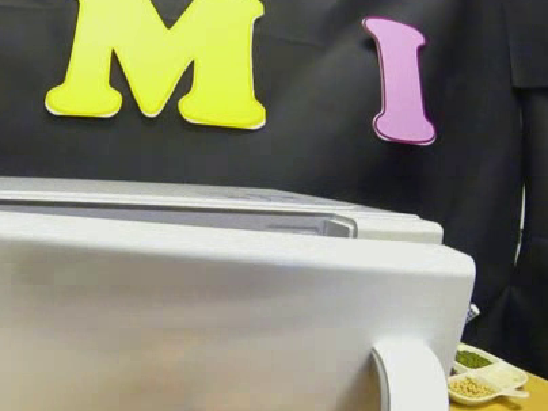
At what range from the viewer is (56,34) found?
0.548 metres

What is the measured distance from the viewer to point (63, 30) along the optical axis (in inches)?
21.76

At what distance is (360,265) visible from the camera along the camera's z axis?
144mm

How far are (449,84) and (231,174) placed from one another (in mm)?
559

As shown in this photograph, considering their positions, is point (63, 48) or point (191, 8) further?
point (191, 8)

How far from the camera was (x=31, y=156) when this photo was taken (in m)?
0.540

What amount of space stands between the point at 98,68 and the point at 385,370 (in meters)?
0.611

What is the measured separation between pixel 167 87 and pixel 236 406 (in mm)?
590

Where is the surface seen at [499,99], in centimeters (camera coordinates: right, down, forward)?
(57.1, -30.2, 95.1)

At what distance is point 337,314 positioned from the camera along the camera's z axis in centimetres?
14.3

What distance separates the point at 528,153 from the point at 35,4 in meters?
1.111

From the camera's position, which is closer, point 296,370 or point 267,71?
point 296,370

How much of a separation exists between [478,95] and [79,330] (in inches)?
40.51

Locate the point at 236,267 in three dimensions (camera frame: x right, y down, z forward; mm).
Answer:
(-11, 22, 134)

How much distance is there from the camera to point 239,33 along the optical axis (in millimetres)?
682

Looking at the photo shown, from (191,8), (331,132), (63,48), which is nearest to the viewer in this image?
(63,48)

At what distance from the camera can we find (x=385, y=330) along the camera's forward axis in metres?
0.148

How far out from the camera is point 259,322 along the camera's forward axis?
0.137m

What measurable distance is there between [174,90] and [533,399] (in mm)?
721

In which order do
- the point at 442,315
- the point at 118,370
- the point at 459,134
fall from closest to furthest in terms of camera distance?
the point at 118,370 → the point at 442,315 → the point at 459,134

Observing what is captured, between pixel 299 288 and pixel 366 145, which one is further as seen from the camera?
pixel 366 145

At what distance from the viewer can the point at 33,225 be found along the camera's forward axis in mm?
123

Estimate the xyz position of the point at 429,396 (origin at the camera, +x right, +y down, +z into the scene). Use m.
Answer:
(0.058, 0.075, 0.134)
